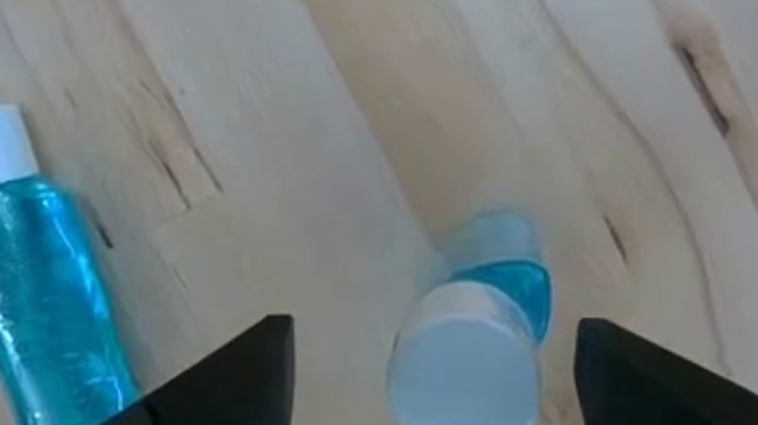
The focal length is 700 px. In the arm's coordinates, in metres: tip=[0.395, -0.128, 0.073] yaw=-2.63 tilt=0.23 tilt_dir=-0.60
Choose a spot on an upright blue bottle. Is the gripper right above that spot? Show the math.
Upright blue bottle: at (467, 363)
Where the gripper would land: (436, 344)
Error right in the picture ≈ 0.004 m
Error up in the picture ≈ 0.000 m
Picture right, in the arm's axes = (cos(yaw), sin(yaw)) = (cos(-2.63), sin(-2.63)) = (-0.872, -0.490)
Picture up, in the arm's axes = (-sin(yaw), cos(yaw)) = (0.490, -0.872)
Move = error right · picture right + error up · picture up = 0.004 · (-0.872, -0.490) + 0.000 · (0.490, -0.872) = (-0.003, -0.002) m
Target = tip + move = (0.395, -0.128) + (-0.003, -0.002) = (0.392, -0.130) m
Length of the move = √((-0.003)² + (-0.002)²) = 0.004 m
Lined up (within 0.02 m)? 0.004 < 0.02, so yes
